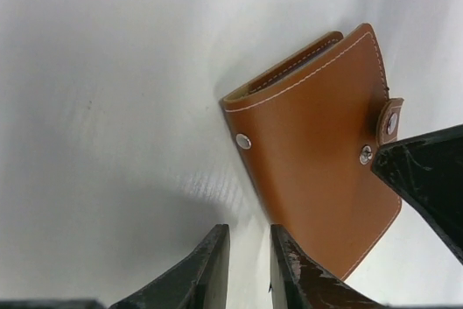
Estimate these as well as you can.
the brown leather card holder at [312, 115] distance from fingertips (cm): 5.3
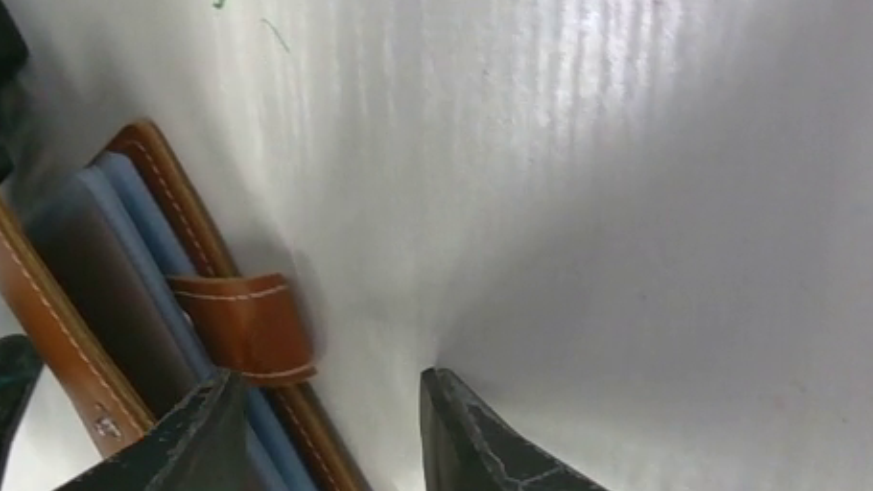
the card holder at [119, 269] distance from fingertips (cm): 5.0
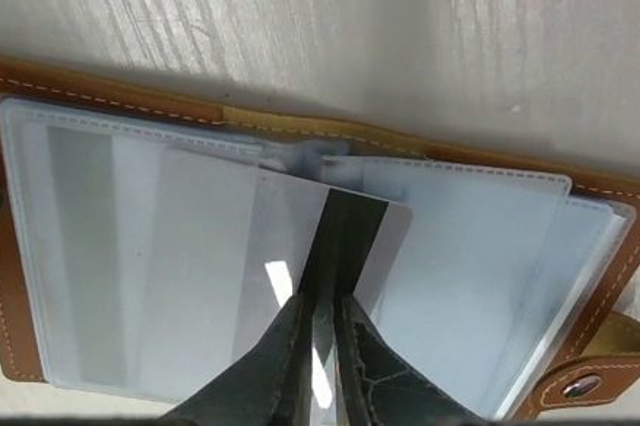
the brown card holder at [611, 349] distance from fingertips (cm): 8.6
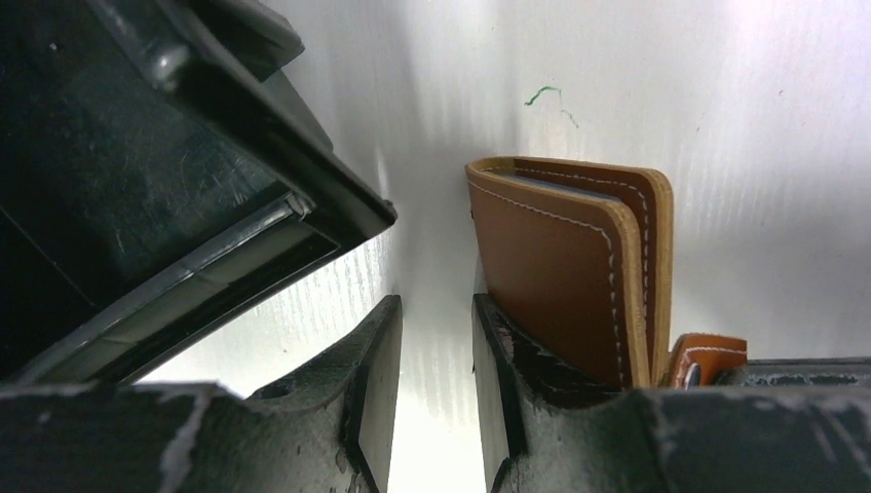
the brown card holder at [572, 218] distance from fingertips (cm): 7.3
